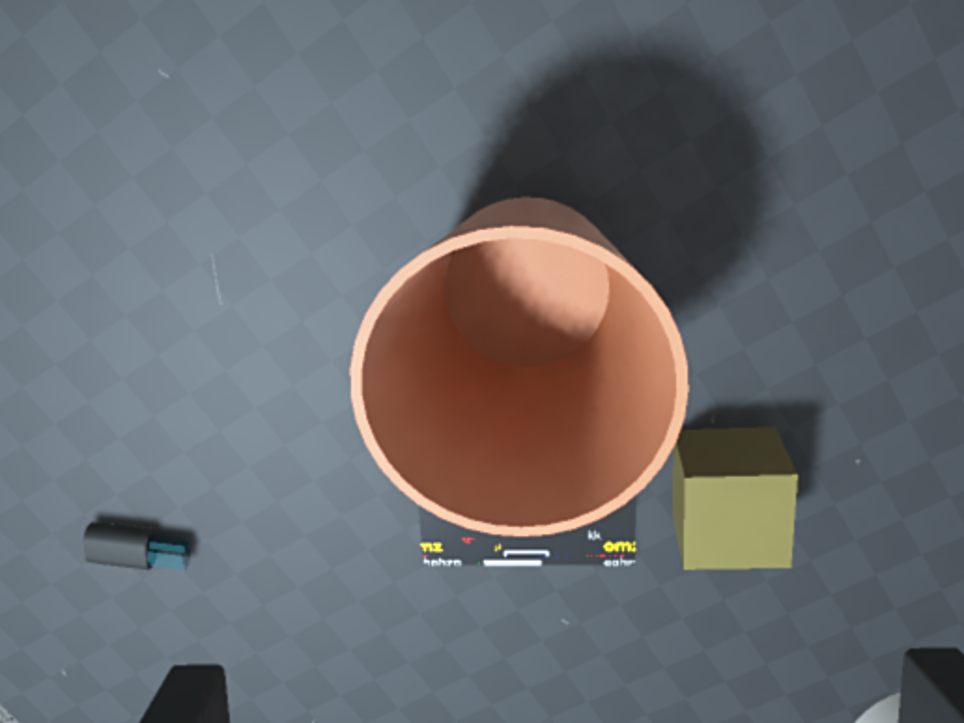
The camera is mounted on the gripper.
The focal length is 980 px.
What lateral correction lines the TCP up with point (322, 538) (centimetres)? Format: JSON Positive means right. -> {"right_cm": -7}
How far forward is the plug, measured from the fingertips along where the gripper points (centimetres)? Format: JSON -> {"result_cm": 26}
Is the tool tip left of the plug? Format: JSON -> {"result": false}
Say the move that gets the fingers lined up with point (731, 198). Give it in centimetres. Format: JSON Count right and down as positive. -> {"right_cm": 8, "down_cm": -5}
How far ahead of the fingertips is the cube, measured along the gripper's pointing direction (centimetres)? Format: JSON -> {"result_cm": 21}
Which is closer, the cup at pixel (520, 374) or point (804, 475), to the gripper fingertips? Format: JSON -> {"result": "cup at pixel (520, 374)"}
